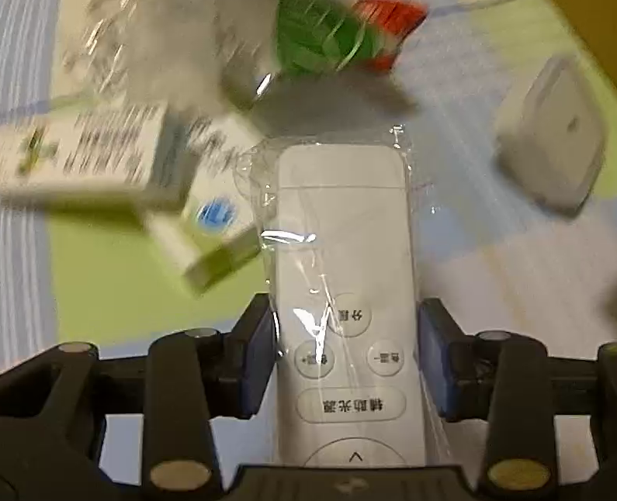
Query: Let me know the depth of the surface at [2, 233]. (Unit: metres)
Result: 0.299 metres
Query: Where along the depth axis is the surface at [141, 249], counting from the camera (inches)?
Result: 11.5 inches
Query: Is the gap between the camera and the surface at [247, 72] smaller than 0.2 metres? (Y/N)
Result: N
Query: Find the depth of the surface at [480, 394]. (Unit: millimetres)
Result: 101 millimetres
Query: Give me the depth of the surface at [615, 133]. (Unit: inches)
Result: 12.4 inches
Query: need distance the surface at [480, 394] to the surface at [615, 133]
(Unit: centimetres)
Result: 28.2 centimetres
